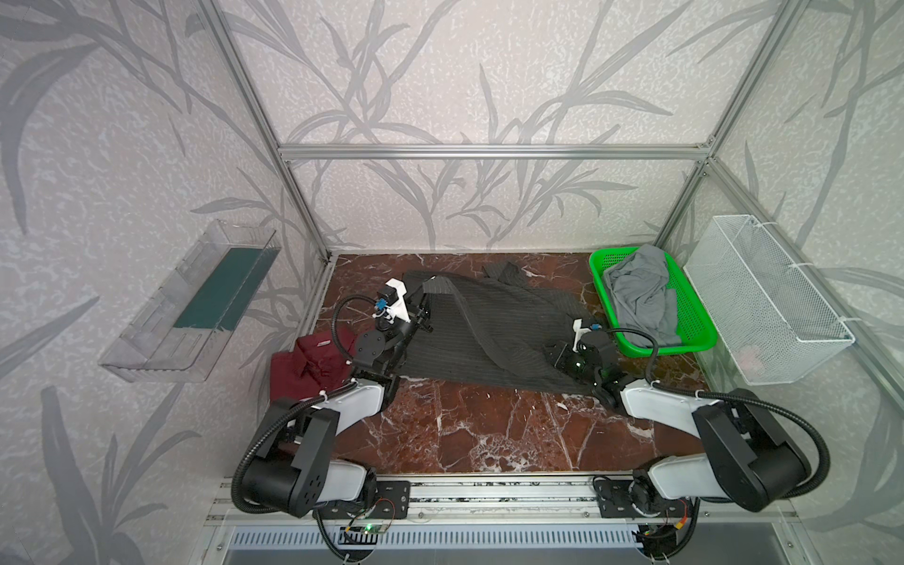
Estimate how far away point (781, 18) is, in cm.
73.3
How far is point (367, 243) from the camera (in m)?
1.264
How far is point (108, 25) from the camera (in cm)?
54.5
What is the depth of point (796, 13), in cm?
71.9
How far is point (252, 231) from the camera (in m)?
0.891
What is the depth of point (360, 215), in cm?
116.9
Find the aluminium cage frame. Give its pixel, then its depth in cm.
(285, 155), 96.5 cm
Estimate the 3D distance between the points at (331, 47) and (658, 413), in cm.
101.5
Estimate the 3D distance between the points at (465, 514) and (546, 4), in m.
1.107
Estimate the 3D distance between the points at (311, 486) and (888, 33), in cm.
113.1
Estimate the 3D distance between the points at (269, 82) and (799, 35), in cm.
119.1
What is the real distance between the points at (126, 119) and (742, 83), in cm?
127.3
